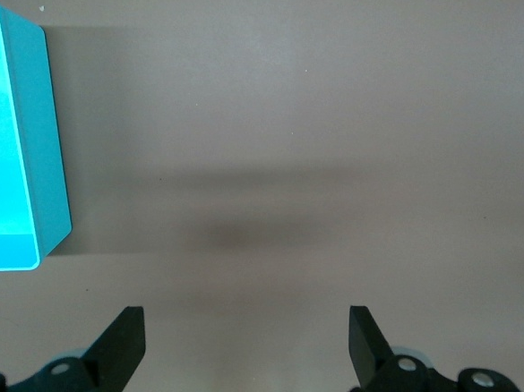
1. What's the sideways correction so the jaws line up with the teal bin at <47, 160>? Measure in inches. Format: JSON Positive means left.
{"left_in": 12}
2. How far in front of the tool tip does the teal bin at <47, 160> sit along the approach axis, ignoring sideways offset? Measure in inches. Format: JSON
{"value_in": 12}
